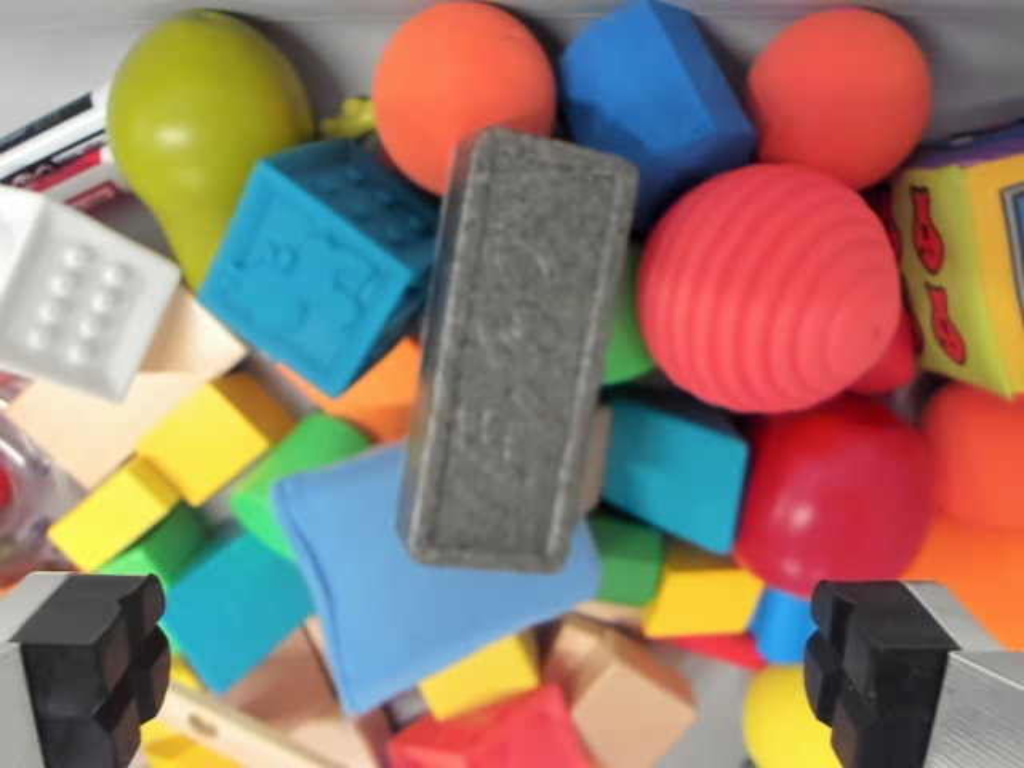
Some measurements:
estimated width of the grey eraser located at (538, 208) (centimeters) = 5.5
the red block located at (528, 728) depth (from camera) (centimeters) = 32.0
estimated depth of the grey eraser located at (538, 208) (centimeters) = 23.3
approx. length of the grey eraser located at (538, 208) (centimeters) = 12.7
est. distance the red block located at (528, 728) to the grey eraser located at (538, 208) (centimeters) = 20.5
